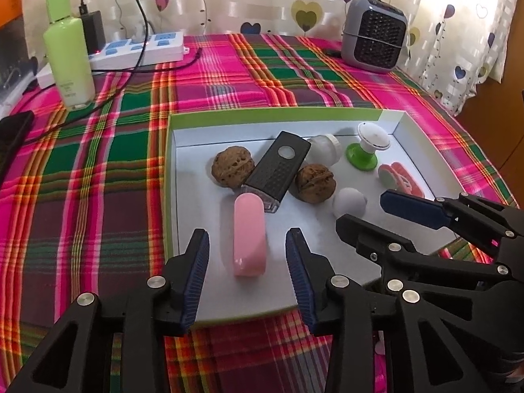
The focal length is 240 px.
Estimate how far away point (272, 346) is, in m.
0.111
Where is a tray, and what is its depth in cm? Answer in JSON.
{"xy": [330, 248], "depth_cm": 15.3}
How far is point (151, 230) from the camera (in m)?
0.151
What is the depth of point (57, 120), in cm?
22.0
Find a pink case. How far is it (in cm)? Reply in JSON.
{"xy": [249, 233], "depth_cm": 13.1}
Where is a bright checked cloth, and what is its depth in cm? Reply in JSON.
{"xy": [89, 189], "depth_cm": 16.6}
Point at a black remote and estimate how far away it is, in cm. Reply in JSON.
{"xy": [277, 170], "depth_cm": 16.3}
